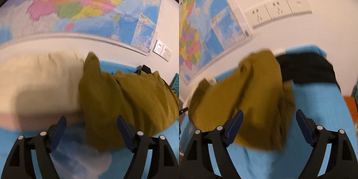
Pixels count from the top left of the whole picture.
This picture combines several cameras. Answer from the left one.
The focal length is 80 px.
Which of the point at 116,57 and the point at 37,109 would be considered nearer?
the point at 37,109

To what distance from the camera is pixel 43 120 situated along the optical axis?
14.3cm

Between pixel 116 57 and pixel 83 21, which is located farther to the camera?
pixel 116 57

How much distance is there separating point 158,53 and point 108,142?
567 millimetres

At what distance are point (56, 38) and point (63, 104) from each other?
26.6cm

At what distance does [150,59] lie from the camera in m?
0.394

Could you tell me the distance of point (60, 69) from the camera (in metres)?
0.191

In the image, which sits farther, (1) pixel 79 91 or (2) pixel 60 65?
(2) pixel 60 65

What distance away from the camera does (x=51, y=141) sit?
0.203 feet

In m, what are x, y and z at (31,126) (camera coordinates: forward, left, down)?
(0.135, 0.124, 0.074)

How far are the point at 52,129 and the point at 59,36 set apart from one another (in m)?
0.318

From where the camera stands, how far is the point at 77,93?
0.549 feet

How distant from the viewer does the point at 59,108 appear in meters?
0.145

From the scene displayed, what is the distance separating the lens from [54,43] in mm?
279

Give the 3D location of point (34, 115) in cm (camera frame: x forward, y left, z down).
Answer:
(13.4, 10.6, 4.8)

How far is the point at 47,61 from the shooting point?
224 millimetres

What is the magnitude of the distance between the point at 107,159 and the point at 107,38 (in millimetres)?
396
